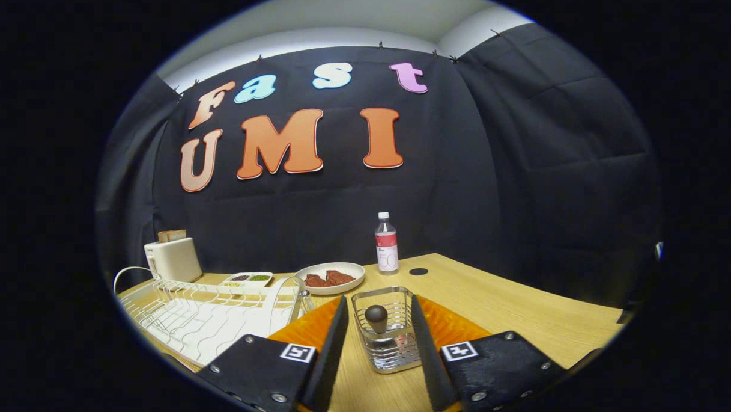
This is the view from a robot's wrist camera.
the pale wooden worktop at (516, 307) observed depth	20 centimetres
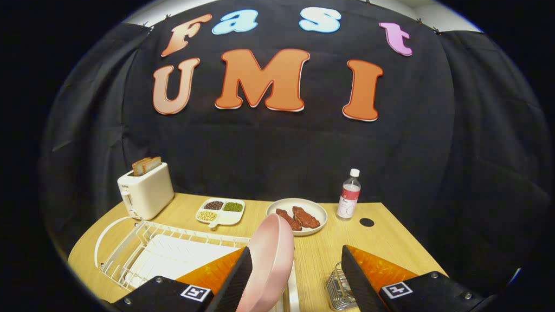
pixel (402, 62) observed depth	54 centimetres
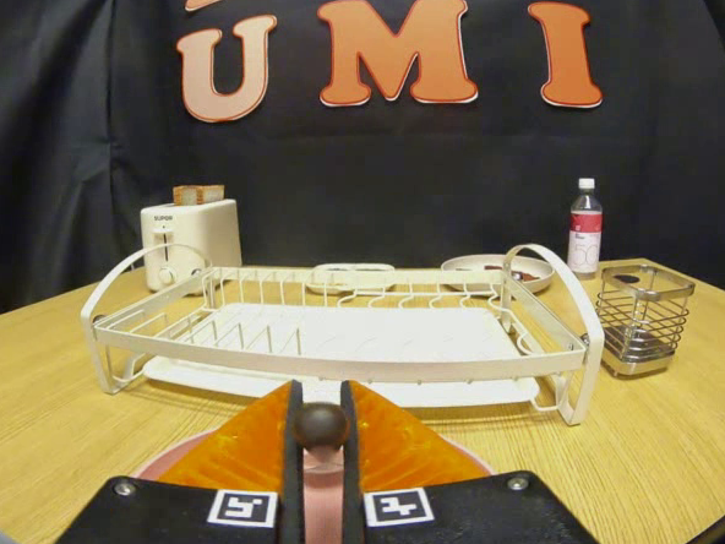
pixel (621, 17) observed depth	63 centimetres
